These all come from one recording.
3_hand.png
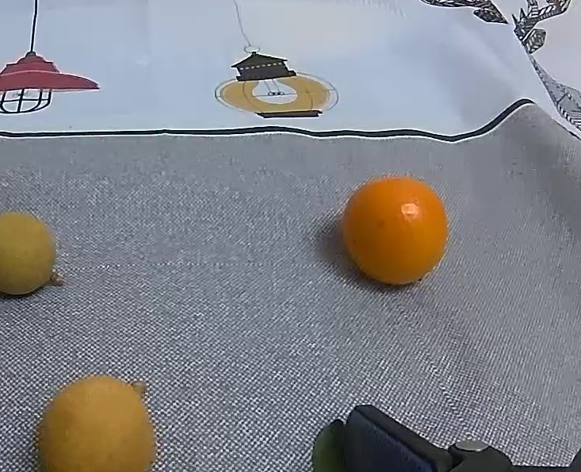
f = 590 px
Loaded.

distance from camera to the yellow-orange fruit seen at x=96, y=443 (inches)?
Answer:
Approximately 4.6 inches.
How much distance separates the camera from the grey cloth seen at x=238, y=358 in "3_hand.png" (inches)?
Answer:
Approximately 6.7 inches.
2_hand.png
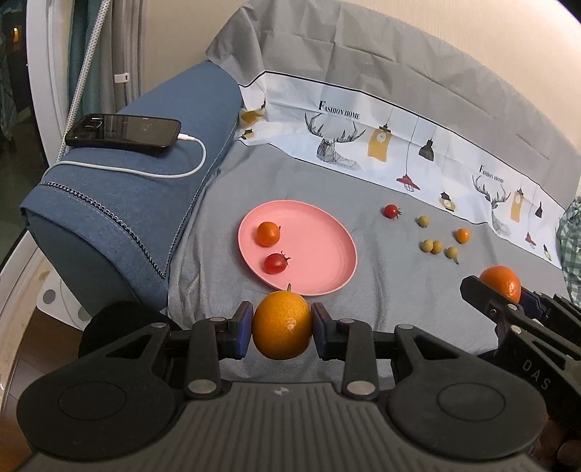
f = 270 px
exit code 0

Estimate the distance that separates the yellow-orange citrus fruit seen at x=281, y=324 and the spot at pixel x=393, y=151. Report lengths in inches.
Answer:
Approximately 30.5 inches.
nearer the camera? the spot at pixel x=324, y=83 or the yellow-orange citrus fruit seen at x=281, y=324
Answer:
The yellow-orange citrus fruit seen at x=281, y=324.
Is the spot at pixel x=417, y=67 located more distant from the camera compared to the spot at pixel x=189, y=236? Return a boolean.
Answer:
True
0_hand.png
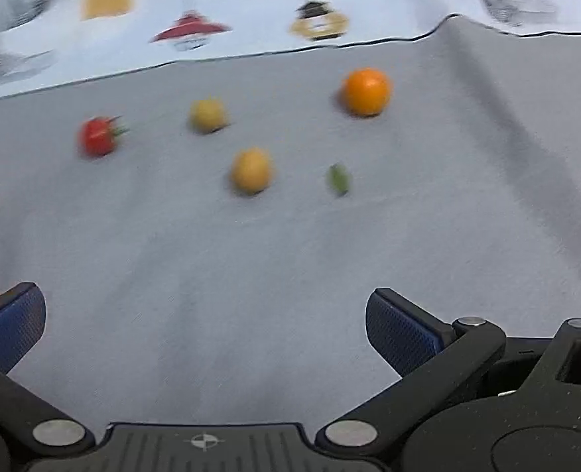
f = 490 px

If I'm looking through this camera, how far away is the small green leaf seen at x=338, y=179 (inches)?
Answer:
Approximately 13.9 inches.
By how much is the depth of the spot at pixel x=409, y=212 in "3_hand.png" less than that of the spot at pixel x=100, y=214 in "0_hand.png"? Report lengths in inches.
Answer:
5.1 inches.
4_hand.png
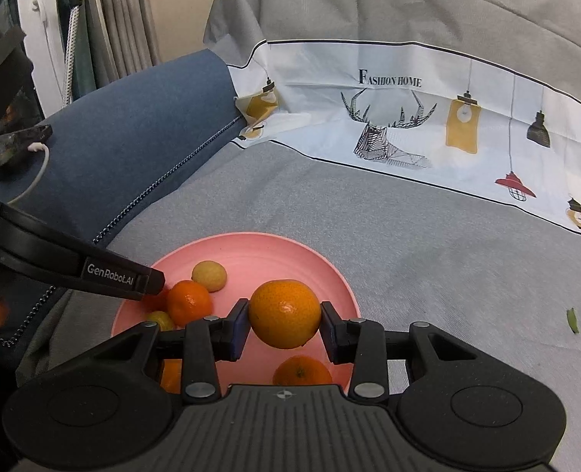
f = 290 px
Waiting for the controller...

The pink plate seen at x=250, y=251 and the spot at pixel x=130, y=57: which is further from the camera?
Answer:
The spot at pixel x=130, y=57.
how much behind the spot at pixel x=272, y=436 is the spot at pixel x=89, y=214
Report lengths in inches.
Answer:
Approximately 8.2 inches.
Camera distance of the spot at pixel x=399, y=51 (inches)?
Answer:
Approximately 16.0 inches.
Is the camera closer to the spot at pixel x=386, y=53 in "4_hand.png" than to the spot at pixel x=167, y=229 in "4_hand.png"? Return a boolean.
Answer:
False
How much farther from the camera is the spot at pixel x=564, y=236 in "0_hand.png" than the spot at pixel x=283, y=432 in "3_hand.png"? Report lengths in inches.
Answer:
6.1 inches.
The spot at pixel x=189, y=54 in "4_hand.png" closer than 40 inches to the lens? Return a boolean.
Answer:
True
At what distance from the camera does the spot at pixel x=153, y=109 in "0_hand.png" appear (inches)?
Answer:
Approximately 16.2 inches.
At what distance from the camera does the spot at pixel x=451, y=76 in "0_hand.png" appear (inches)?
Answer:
Approximately 16.5 inches.
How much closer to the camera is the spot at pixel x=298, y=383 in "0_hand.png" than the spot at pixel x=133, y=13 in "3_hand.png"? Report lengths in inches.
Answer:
4.3 inches.
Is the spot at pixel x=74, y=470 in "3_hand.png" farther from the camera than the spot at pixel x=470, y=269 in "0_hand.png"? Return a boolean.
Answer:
False
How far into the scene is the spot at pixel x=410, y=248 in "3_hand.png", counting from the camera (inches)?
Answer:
Approximately 7.9 inches.
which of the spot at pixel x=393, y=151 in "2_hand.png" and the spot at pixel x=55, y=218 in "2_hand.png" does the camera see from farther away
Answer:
The spot at pixel x=393, y=151 in "2_hand.png".
